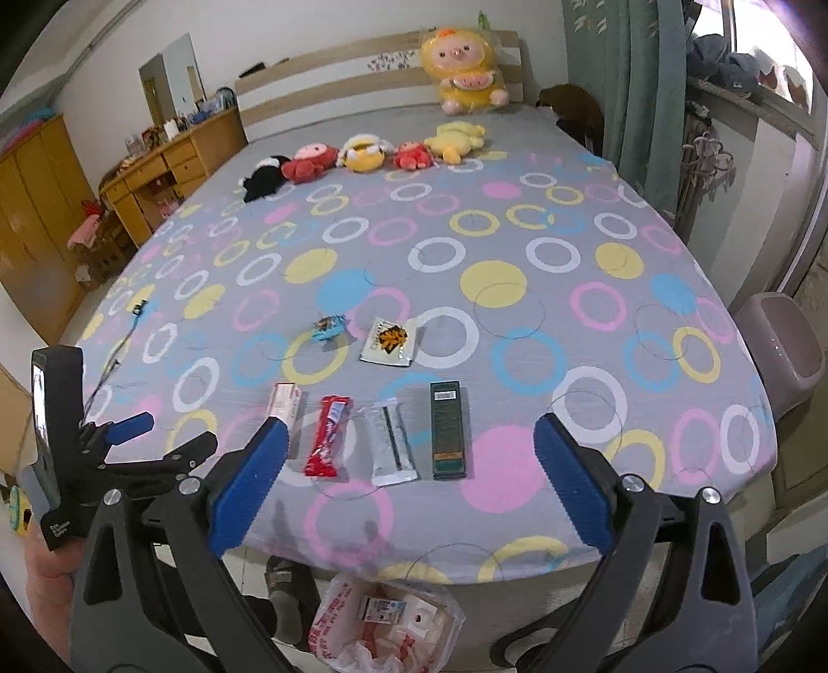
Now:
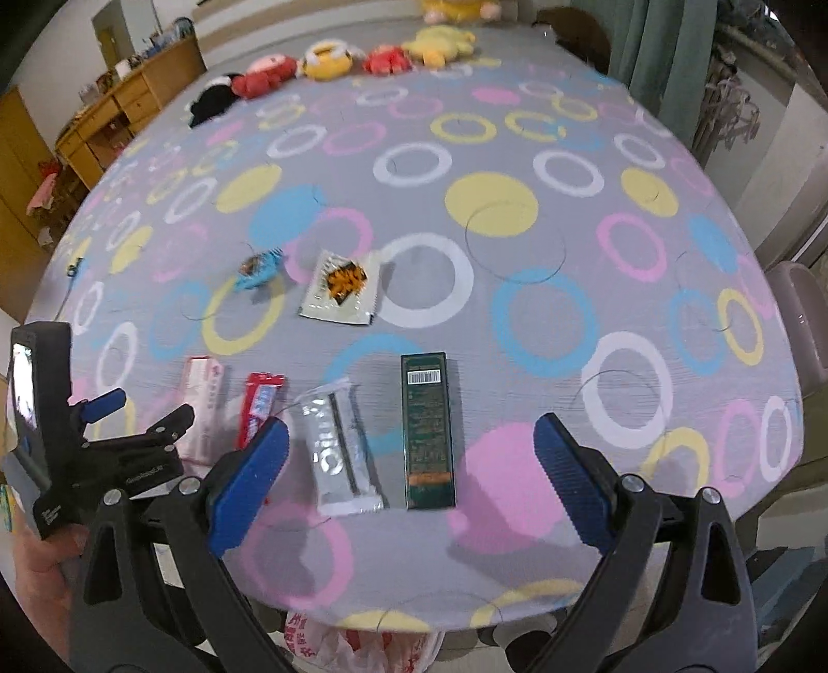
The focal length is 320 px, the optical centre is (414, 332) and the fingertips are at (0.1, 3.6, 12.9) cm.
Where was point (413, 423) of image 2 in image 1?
[437, 422]
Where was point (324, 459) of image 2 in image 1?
[379, 446]
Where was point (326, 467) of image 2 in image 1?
[380, 450]
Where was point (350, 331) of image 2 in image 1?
[396, 370]
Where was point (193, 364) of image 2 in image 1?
[280, 387]
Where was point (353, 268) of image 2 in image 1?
[398, 329]
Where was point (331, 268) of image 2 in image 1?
[382, 330]
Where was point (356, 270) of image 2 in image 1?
[400, 331]
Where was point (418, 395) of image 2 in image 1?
[441, 406]
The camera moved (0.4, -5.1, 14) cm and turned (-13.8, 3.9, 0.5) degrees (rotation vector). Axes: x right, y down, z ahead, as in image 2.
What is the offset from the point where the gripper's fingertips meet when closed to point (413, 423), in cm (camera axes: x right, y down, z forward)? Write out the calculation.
In image 1: (437, 422)
Lens distortion: small
Without the rotation = (437, 422) rotated by (13.8, -3.9, -0.5) degrees = (415, 342)
Disparity in y = 342 - 423 = -81 px
Pixels from centre = 342 - 332 = 10 px
Depth = (focal length × move down - pixels from centre × move ahead) / disparity = (320 × (-5.1) - 10 × 14) / (-81) = (-1632 - 140) / (-81) = -1772 / (-81) = 21.9 cm
Right of the camera ≈ -0.1 cm
Down from the camera ≈ 6.4 cm
Offset = (right, down, depth) - fingertips = (-0.1, 6.4, 21.9) - (0.1, 3.6, 12.9) = (-0.2, 2.8, 9.0) cm
Would closing now pinch that exact spot? no
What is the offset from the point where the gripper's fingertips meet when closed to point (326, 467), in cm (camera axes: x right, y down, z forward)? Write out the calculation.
In image 1: (380, 450)
Lens distortion: small
Without the rotation = (380, 450) rotated by (13.8, -3.9, -0.5) degrees = (361, 369)
Disparity in y = 369 - 467 = -98 px
Pixels from centre = 369 - 332 = 37 px
Depth = (focal length × move down - pixels from centre × move ahead) / disparity = (320 × (-5.1) - 37 × 14) / (-98) = (-1632 - 518) / (-98) = -2150 / (-98) = 21.9 cm
Right of the camera ≈ -6.6 cm
Down from the camera ≈ 10.1 cm
Offset = (right, down, depth) - fingertips = (-6.6, 10.1, 21.9) - (0.1, 3.6, 12.9) = (-6.7, 6.5, 9.0) cm
Would closing now pinch that exact spot? no
